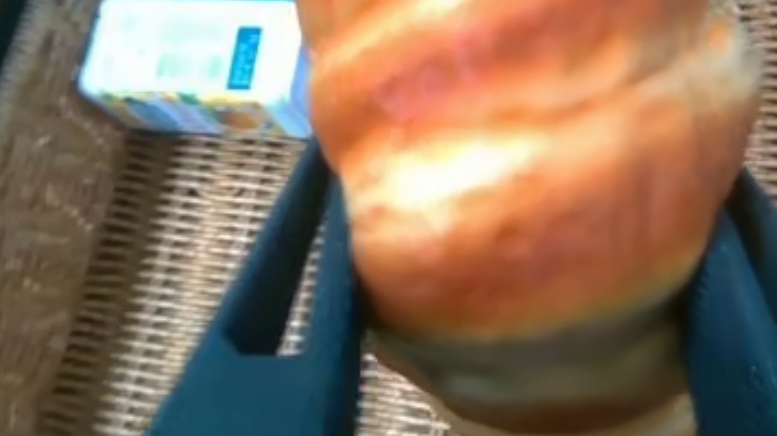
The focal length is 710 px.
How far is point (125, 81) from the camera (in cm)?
24.9
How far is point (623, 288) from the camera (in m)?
0.088
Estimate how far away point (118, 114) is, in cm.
26.7
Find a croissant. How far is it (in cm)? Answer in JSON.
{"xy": [518, 114], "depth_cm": 8.4}
